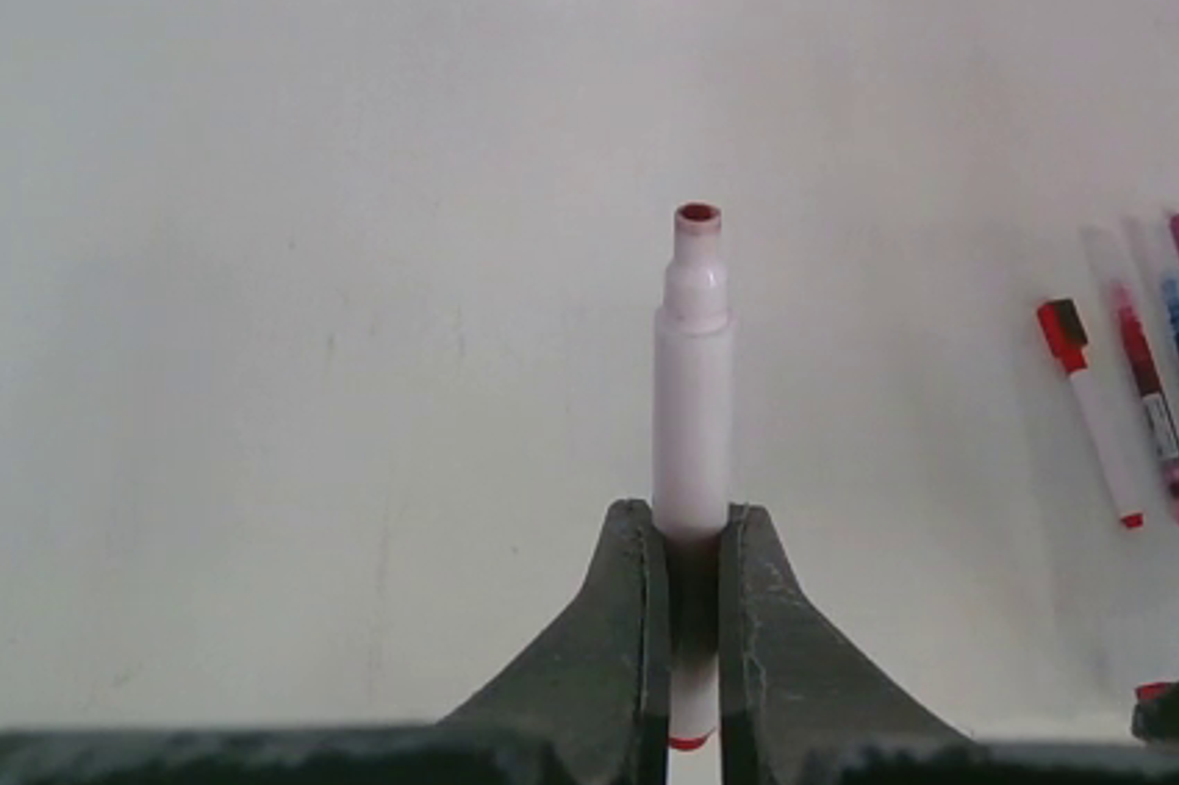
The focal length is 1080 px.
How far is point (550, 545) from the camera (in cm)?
39.8
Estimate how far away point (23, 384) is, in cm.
37.7
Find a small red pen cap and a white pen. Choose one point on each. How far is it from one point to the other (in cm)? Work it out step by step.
Small red pen cap: pixel (1066, 337), depth ≈ 47.2 cm
White pen: pixel (694, 325), depth ≈ 11.1 cm
Gap in the image plane ≈ 15.9 cm
Depth gap = 47.2 - 11.1 = 36.1 cm
Total distance = √(gap in the image plane² + depth gap²) = √(15.9² + 36.1²) = 39.4 cm
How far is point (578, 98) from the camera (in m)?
0.47
